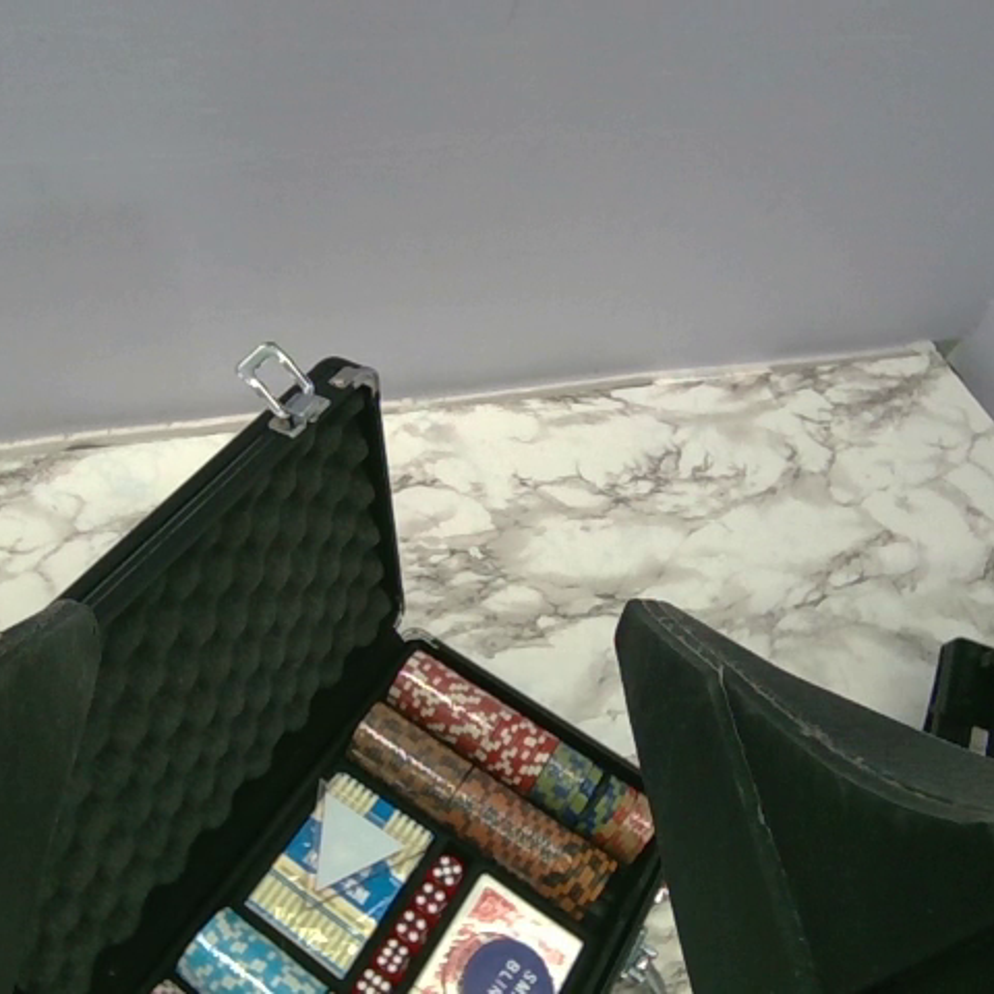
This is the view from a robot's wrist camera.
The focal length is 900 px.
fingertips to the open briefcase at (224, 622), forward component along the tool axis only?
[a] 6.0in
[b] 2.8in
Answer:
[a]
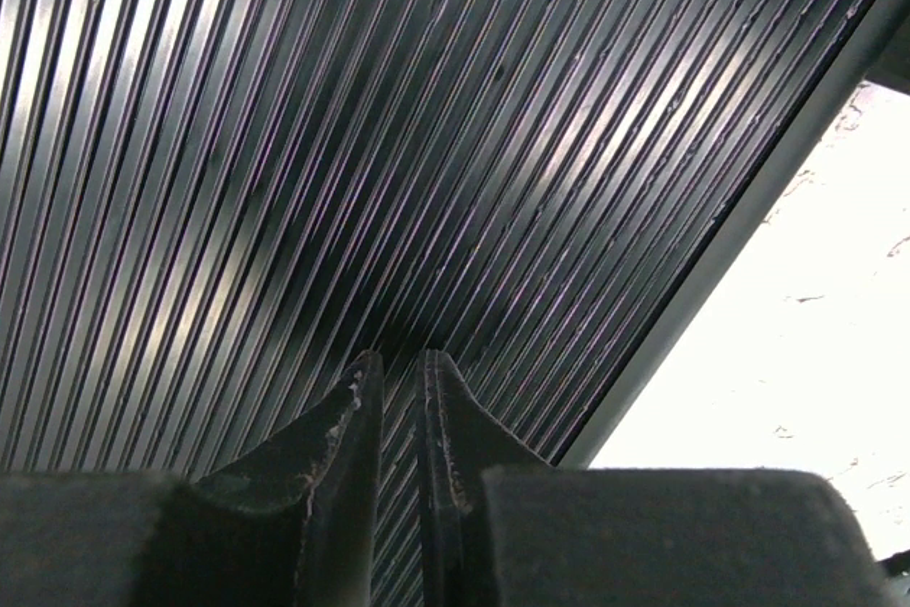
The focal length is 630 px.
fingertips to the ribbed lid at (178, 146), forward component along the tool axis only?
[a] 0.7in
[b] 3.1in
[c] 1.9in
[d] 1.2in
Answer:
[d]
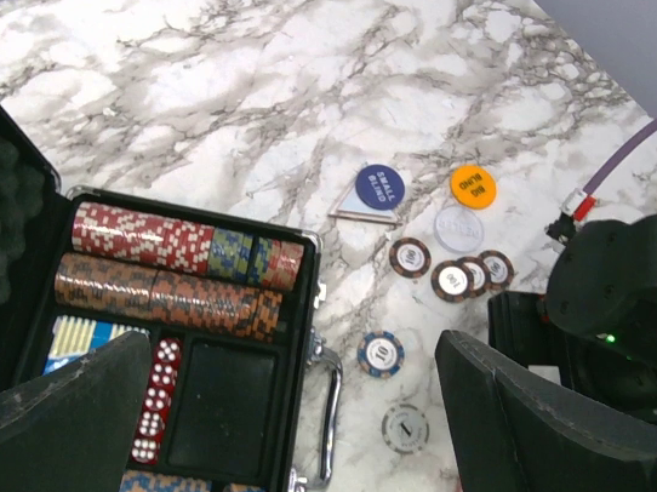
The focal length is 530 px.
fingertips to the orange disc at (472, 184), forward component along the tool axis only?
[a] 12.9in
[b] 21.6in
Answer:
[a]
